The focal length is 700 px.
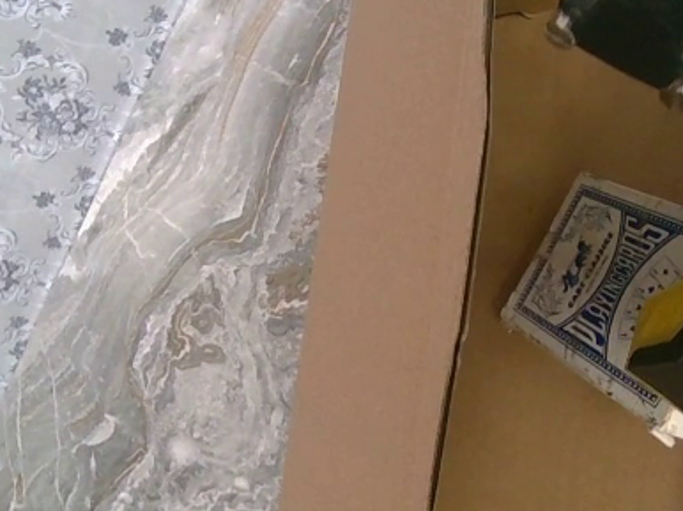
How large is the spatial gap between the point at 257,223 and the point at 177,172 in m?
0.077

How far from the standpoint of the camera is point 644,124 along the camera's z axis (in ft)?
0.870

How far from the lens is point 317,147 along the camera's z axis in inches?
14.72

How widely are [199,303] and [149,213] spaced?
75 mm

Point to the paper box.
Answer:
[381, 248]

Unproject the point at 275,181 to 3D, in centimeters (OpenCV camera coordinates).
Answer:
(-3.5, -4.0, 38.7)

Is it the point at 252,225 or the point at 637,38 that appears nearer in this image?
the point at 637,38

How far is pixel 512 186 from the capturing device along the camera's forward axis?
0.932ft

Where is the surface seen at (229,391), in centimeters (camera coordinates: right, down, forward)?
(-6.0, 7.4, 37.6)

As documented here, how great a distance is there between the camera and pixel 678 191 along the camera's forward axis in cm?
25.5

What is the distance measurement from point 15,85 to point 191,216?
13.3cm

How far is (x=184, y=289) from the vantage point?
410 mm

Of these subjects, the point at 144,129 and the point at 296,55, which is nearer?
the point at 296,55

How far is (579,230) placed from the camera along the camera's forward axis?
25.5 cm

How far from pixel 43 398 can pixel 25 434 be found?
0.094 ft

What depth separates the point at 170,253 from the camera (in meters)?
0.423

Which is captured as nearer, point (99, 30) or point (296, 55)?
point (296, 55)

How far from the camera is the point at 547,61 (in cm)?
28.9
